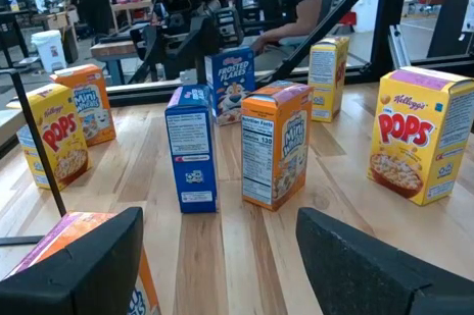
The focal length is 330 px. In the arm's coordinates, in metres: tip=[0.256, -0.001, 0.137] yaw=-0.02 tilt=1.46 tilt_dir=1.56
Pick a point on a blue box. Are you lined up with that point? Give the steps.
Blue box: at (191, 147)
Where the gripper would land if lowered straight down: below the image
Gap right in the image ≈ -0.020 m
Gap up in the image ≈ 0.214 m
Image right, in the arm's axes = (cos(yaw), sin(yaw)) = (cos(-0.02), sin(-0.02)) = (1.000, -0.020)
Image up, in the arm's axes = (-sin(yaw), cos(yaw)) = (0.020, 1.000)
Move = gap right × image right + gap up × image up = -0.020 × (1.000, -0.020) + 0.214 × (0.020, 1.000) = (-0.016, 0.214) m
Goal = tip + move = (0.256, -0.001) + (-0.016, 0.214) = (0.240, 0.213) m
Distance to move = √((-0.016)² + 0.214²) = 0.215 m
Lined up (within 0.02 m)? 0.215 ≥ 0.02, so no
